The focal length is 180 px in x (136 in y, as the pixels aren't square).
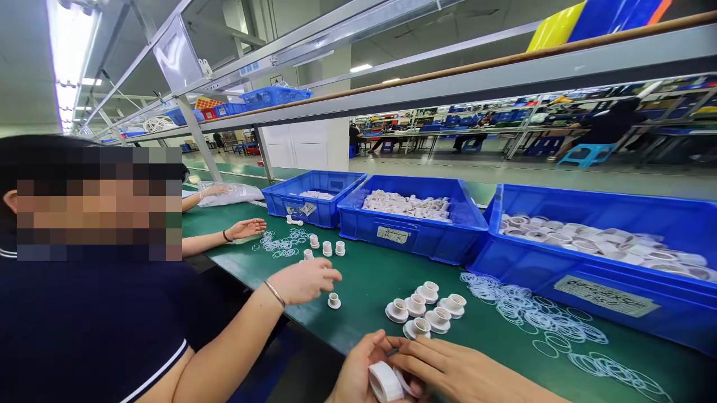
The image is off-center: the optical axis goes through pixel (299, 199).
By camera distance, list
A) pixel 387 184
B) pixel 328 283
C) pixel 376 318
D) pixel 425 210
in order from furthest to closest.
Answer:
pixel 387 184
pixel 425 210
pixel 376 318
pixel 328 283

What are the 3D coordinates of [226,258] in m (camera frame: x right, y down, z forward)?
(-0.250, 0.268, 0.604)

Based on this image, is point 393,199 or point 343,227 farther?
point 393,199

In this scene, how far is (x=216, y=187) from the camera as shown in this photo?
1004 millimetres

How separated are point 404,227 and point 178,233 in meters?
0.57

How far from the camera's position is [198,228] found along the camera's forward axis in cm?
81.4

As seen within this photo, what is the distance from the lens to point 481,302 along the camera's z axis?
38.5cm

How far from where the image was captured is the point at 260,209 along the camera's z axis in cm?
99.3

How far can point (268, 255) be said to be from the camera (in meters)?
0.60

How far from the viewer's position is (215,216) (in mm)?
935

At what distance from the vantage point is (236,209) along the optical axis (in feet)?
3.36

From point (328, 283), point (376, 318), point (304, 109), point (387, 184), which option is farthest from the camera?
point (387, 184)

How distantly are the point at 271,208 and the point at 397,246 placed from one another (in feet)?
1.76

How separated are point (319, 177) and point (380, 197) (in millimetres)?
419

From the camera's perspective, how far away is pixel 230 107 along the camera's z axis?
0.77 m

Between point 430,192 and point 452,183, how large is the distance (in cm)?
10.5

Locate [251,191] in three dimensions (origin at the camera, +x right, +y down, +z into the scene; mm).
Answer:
(-287, -78, 1066)

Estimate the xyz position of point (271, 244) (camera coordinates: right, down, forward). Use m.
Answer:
(-0.102, 0.214, 0.643)

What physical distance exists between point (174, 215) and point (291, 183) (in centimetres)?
63.1

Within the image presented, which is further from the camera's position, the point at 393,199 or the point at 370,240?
the point at 393,199

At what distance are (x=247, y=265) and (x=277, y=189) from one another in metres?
0.46

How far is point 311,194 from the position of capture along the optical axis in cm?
102.7
